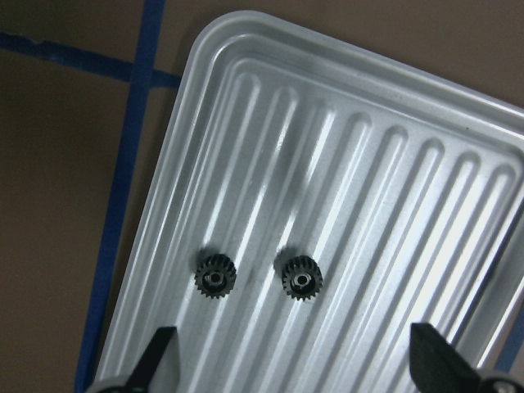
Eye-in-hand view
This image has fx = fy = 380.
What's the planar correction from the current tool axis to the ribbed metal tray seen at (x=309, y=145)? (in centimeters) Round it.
right by 1 cm / up by 8 cm
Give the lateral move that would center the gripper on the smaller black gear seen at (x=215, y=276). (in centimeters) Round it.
left by 4 cm
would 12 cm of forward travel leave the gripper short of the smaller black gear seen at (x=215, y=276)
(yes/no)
no
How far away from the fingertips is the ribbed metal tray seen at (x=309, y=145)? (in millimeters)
94 mm
